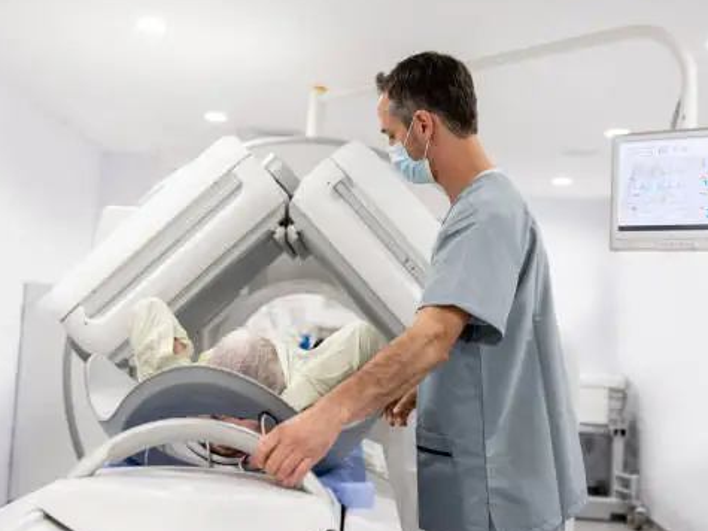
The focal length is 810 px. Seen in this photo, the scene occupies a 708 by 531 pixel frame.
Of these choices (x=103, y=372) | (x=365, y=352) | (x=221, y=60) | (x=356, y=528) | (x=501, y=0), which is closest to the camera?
(x=356, y=528)

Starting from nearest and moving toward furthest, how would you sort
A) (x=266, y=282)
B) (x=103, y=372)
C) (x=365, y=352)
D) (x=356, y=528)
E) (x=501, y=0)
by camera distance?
(x=356, y=528) → (x=365, y=352) → (x=103, y=372) → (x=266, y=282) → (x=501, y=0)

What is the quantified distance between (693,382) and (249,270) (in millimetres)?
3326

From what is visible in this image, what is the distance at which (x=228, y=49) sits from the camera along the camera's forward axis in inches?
136

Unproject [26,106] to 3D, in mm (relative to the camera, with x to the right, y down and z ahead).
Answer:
(-1810, -877, 4375)

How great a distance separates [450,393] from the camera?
1321 millimetres

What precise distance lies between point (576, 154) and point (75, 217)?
325 centimetres

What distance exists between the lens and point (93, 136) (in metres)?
5.27

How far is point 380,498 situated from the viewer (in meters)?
1.40

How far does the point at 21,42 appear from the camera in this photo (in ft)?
11.3

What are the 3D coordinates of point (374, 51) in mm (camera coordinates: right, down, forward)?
(88, -906, 3416)

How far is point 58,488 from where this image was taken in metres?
1.01

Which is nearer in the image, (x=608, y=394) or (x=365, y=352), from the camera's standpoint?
(x=365, y=352)

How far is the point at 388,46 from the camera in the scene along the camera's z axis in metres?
3.36

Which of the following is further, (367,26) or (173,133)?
(173,133)

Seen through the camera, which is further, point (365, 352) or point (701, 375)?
point (701, 375)

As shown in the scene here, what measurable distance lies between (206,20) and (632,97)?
6.78 feet

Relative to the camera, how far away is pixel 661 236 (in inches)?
87.2

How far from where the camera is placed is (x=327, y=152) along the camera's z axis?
2293 mm

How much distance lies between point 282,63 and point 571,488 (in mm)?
2681

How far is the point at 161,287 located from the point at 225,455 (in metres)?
0.46

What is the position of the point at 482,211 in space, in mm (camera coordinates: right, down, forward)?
(200, -85, 1268)

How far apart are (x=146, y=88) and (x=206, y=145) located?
1.35 metres
